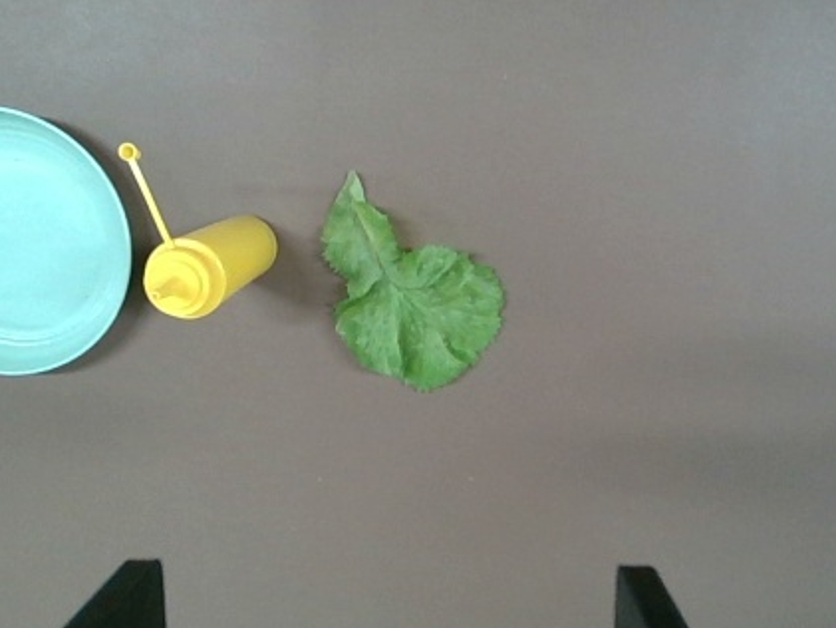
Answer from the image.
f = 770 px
Would the green lettuce leaf have to shift right in the image to move horizontally toward the yellow squeeze bottle at (193, 271)?
[A] no [B] yes
Answer: A
For an arm entering from the left edge of the camera's view, which of the green lettuce leaf or the yellow squeeze bottle at (193, 271) is first in line?
[A] the green lettuce leaf [B] the yellow squeeze bottle
Answer: B
